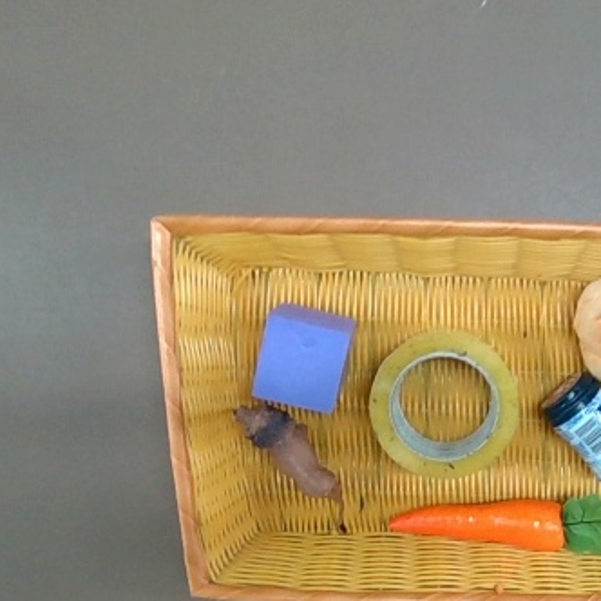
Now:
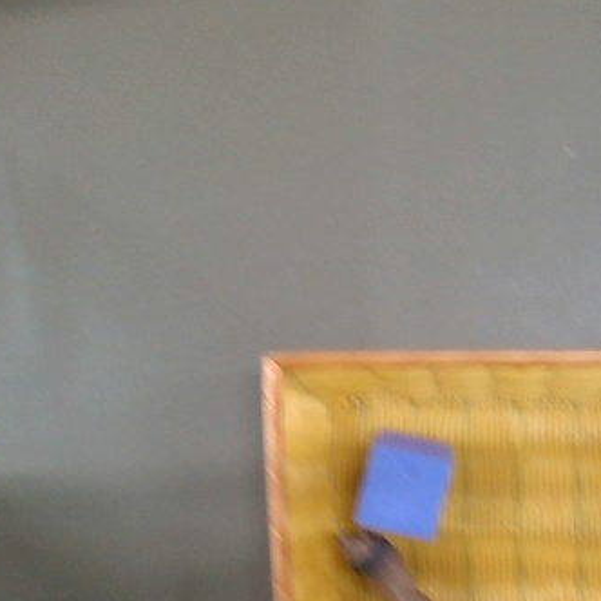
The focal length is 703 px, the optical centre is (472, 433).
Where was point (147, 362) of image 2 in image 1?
[29, 225]
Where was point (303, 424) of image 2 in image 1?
[198, 293]
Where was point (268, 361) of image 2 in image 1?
[158, 225]
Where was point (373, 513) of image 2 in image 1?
[271, 386]
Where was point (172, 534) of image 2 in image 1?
[69, 409]
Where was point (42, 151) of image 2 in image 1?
out of view
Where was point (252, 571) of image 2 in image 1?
[154, 447]
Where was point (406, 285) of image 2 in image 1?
[308, 146]
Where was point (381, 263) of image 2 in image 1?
[280, 121]
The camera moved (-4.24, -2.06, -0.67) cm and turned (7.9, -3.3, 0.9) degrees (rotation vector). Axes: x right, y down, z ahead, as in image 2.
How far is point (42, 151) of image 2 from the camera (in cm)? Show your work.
In image 1: out of view, so can't triangulate
Estimated depth ≈ 57.0 cm
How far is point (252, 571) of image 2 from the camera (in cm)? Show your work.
In image 1: (154, 447)
Lens distortion: small
Corrected for the turn = (154, 447) rotated by (-7.9, 3.3, -0.9) degrees = (199, 548)
Shift in x = 199 - 252 = -53 px
Pixels from centre = 199 - 472 = -273 px
Depth = (focal length * move right - pixels from centre * move ahead) / shift = (703 * (-4.24) - (-273) * (-0.67)) / (-53) = (-2980.72 - 182.91) / (-53) = -3163.63 / (-53) = 59.7 cm
